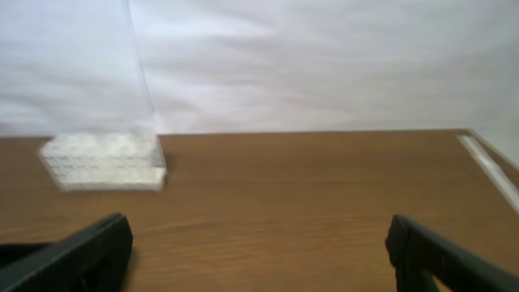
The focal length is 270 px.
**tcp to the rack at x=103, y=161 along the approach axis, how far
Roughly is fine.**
27 cm.

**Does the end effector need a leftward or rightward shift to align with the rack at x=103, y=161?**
Left.

